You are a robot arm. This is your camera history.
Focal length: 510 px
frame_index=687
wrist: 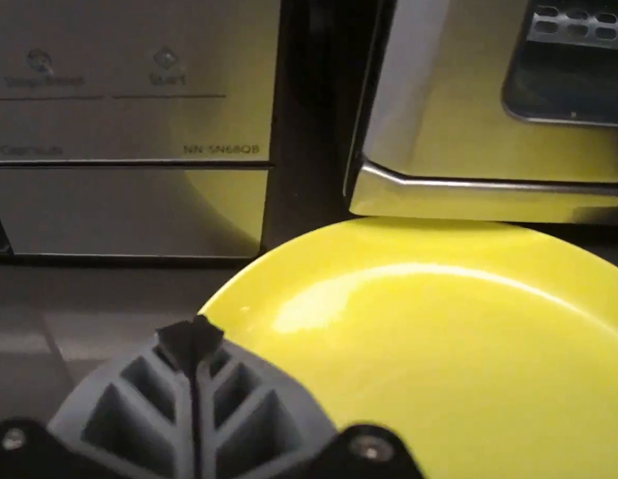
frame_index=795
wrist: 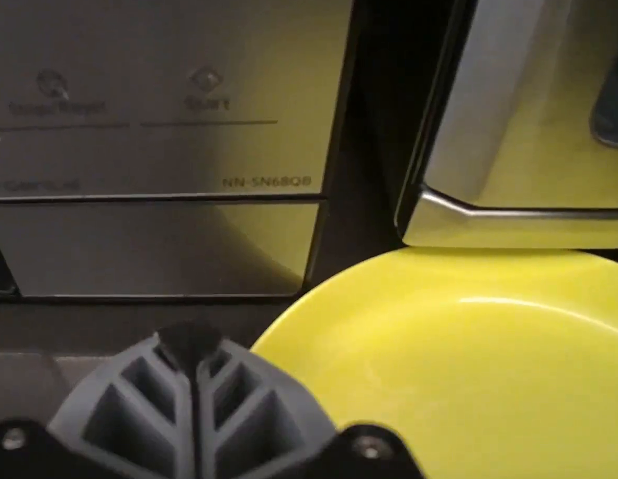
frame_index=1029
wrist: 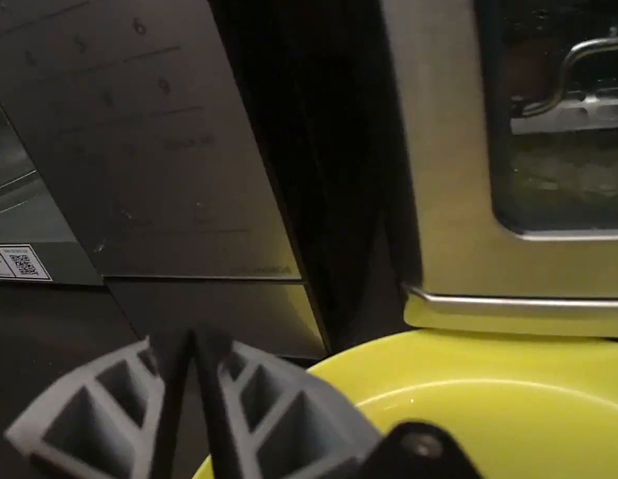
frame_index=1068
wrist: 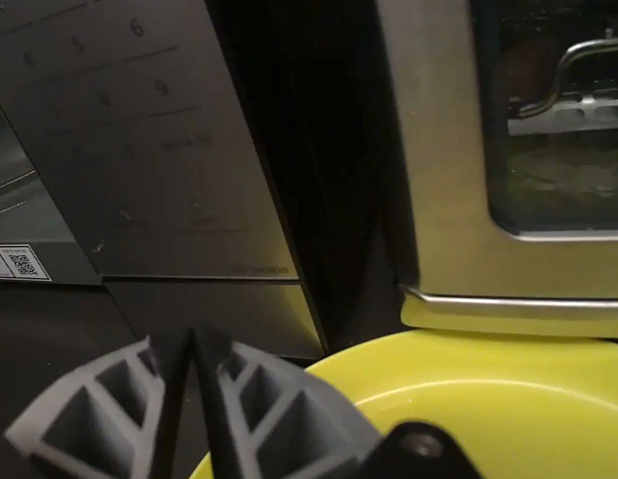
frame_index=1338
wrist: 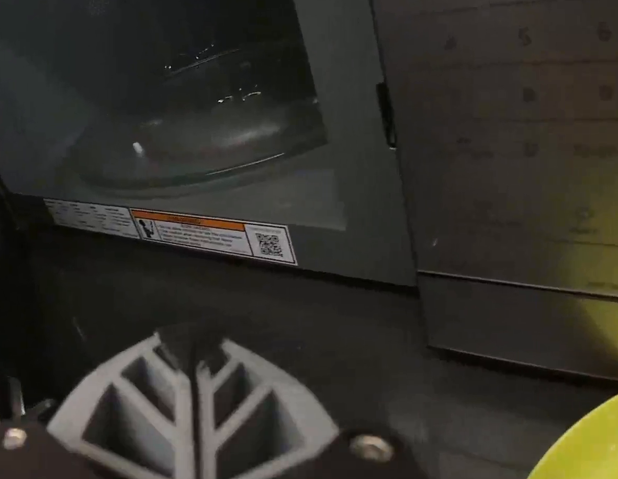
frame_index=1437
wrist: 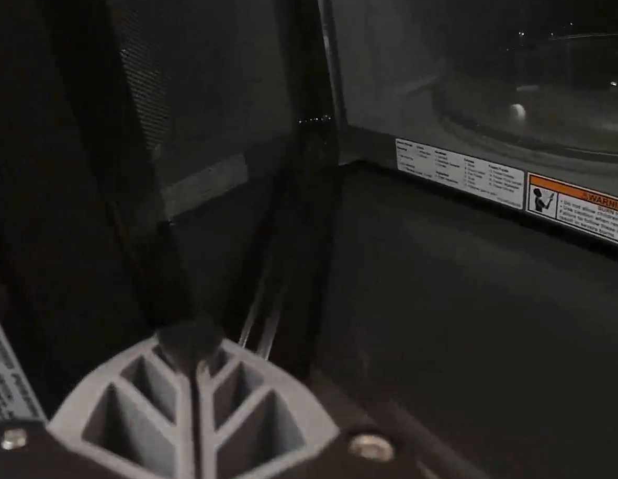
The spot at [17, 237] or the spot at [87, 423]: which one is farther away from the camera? spot at [17, 237]
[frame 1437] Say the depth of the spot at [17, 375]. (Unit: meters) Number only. 0.119
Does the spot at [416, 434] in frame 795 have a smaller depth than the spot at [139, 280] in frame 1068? Yes
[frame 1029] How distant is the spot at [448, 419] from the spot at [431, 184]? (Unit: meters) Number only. 0.090
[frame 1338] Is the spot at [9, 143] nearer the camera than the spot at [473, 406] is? No
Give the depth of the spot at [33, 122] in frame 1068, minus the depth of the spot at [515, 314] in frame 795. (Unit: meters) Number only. -0.025
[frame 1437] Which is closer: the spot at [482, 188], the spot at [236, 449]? spot at [236, 449]
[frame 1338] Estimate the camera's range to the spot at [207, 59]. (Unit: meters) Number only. 0.521
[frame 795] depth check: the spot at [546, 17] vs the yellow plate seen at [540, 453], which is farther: yellow plate seen at [540, 453]
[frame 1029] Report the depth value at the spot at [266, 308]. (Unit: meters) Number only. 0.184
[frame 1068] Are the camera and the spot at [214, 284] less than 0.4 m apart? Yes
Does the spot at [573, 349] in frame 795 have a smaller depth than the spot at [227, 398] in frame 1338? No
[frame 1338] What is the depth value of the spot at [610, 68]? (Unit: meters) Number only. 0.139
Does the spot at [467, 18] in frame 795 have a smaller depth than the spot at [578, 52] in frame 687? Yes
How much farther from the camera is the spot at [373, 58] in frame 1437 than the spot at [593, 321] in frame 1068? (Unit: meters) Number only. 0.313
